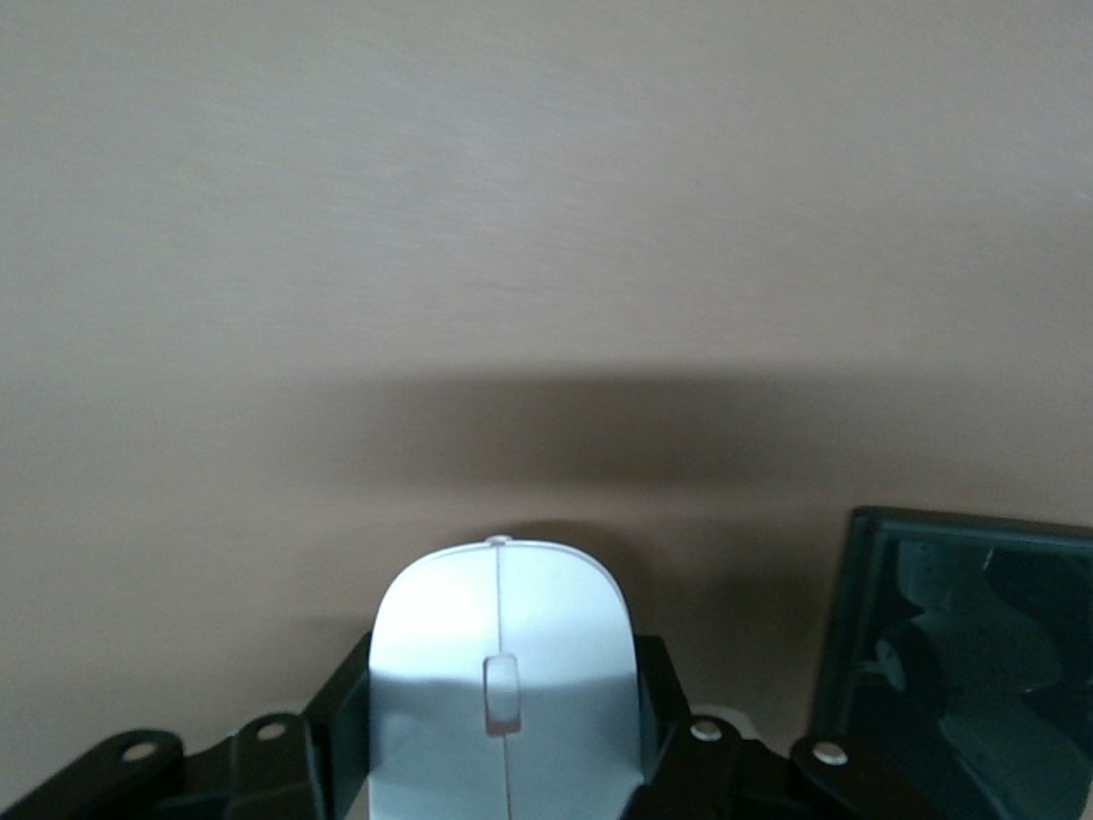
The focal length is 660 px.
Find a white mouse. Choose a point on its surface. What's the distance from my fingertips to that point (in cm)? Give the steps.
Where the fingertips would meet: at (510, 667), depth ≈ 16.4 cm
White mouse: at (502, 667), depth ≈ 13.5 cm
Ahead = object depth − fingertip depth = 13.5 − 16.4 = -2.9 cm
Right of the fingertips ≈ 0.0 cm
Down from the fingertips ≈ -1.1 cm
Straight-line distance = √(ahead² + right² + down²) = √((-2.9)² + 0.0² + (-1.1)²) = 3.1 cm
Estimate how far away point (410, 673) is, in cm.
13.5
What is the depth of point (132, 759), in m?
0.103
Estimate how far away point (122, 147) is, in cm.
15.7
